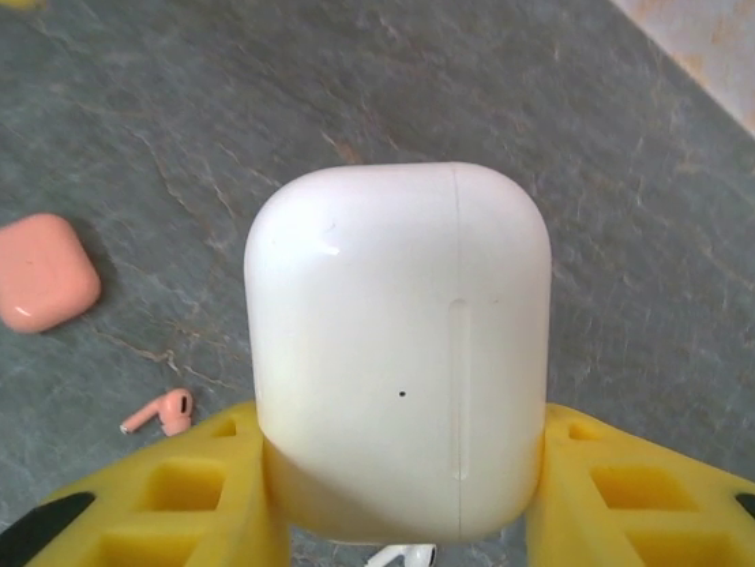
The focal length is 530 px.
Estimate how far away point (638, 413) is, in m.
0.307
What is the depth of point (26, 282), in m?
0.259
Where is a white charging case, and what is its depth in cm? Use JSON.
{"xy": [398, 280], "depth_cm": 6.8}
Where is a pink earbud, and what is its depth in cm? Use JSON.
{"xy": [171, 406], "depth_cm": 25.0}
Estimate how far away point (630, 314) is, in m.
0.337
